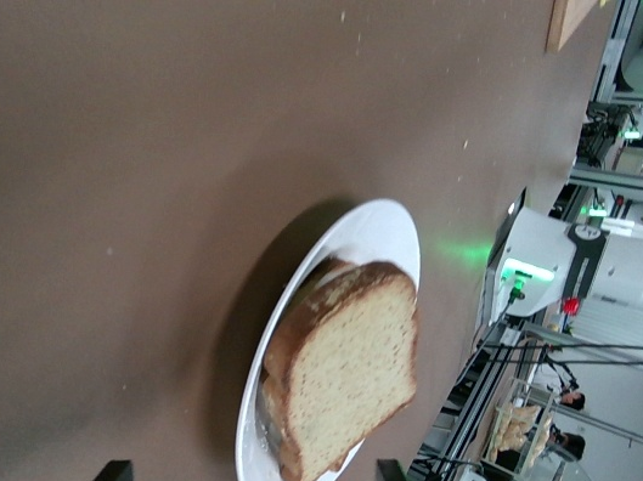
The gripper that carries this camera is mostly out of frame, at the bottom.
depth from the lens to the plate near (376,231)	31.4 centimetres.
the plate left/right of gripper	Right.
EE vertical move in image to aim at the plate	Up.
